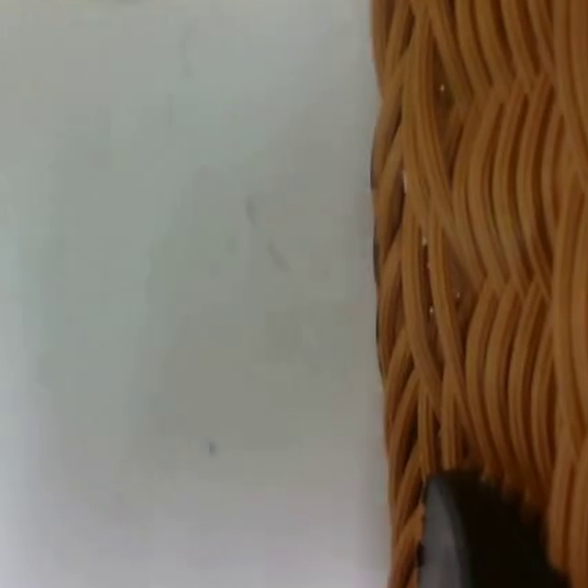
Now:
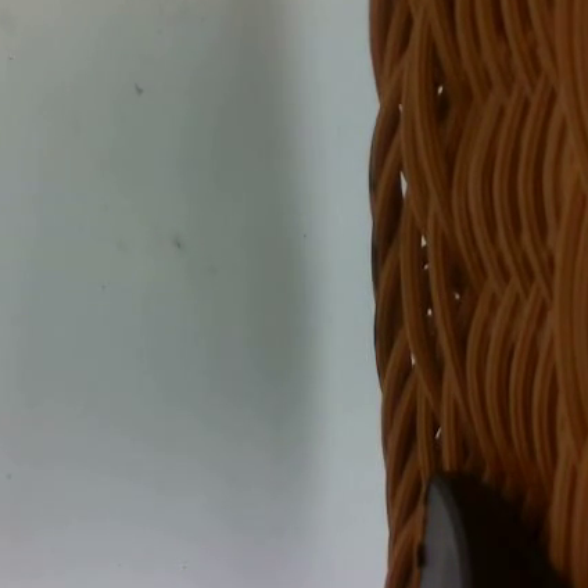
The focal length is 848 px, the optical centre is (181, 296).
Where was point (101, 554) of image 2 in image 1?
out of view
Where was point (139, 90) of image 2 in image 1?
[204, 445]
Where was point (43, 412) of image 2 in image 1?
out of view
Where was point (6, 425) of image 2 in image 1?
out of view
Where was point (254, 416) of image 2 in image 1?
out of view
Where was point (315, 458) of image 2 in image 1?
out of view
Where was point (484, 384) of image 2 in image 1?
on the gripper
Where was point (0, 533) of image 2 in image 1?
out of view
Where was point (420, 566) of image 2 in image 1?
on the gripper
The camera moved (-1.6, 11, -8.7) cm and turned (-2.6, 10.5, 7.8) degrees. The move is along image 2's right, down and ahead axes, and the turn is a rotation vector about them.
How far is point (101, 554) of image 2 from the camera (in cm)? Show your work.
Match in image 1: out of view, so can't triangulate
Depth ≈ 30.2 cm
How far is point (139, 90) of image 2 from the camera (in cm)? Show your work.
Match in image 1: (204, 445)
Lens distortion: small
Without the rotation = (204, 445) rotated by (2.6, -10.5, -7.8) degrees = (66, 413)
Disparity in y = 413 - 90 = 323 px
Pixels from centre = 413 - 296 = 117 px
Depth = (focal length × move down - pixels from centre × move ahead) / disparity = (848 × 11 - 117 × (-8.7)) / 323 = (9328 - (-1017.9)) / 323 = 10345.9 / 323 = 32.0 cm
